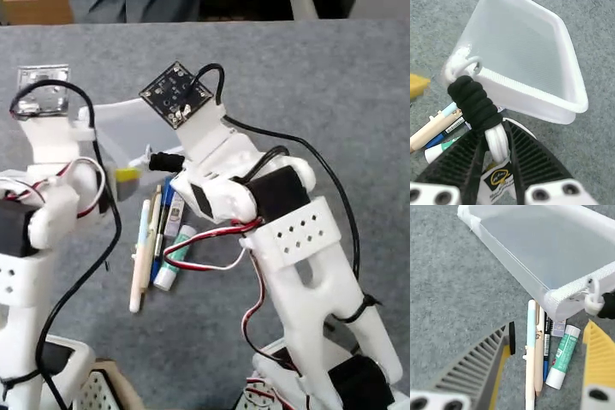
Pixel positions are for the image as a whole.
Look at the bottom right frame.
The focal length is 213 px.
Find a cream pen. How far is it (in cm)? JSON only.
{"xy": [531, 354], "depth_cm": 27.2}
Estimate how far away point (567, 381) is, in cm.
28.1
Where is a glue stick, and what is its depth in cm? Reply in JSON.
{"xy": [563, 358], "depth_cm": 26.9}
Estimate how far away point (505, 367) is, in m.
0.27
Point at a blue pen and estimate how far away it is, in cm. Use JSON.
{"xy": [546, 346], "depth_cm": 27.9}
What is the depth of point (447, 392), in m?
0.07
